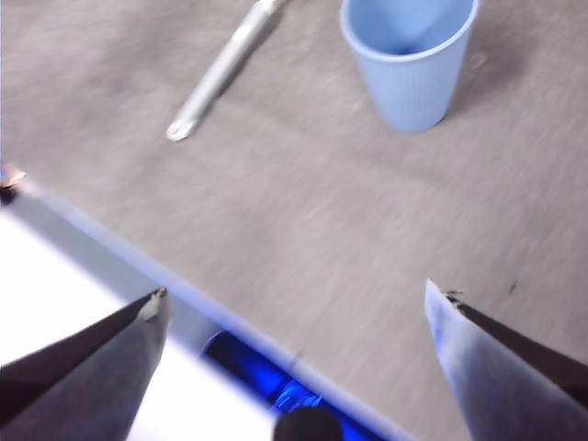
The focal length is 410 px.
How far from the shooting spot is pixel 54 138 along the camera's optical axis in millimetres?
451

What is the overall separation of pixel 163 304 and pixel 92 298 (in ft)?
0.990

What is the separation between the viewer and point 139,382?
0.110 metres

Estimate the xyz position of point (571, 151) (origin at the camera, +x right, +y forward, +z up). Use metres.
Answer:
(0.198, 0.305, 0.050)

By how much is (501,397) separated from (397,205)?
23.8cm

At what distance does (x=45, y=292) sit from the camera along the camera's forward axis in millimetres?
393

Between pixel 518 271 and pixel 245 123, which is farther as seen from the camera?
pixel 245 123

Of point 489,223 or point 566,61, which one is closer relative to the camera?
point 489,223

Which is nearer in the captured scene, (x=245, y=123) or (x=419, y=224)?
(x=419, y=224)

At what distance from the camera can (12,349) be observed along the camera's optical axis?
0.382m

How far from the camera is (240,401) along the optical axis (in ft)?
1.024

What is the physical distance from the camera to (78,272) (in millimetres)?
391

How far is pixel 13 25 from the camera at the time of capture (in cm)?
54.0

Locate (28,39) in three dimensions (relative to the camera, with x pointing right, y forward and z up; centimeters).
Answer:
(-34.4, 52.1, 22.7)

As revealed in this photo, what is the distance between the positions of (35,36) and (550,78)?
1.887ft

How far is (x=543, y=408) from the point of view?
83 mm

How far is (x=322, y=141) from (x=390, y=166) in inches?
2.59

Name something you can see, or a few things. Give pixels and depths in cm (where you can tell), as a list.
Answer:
- brush handle (220, 71): 41.2 cm
- cup (411, 56)
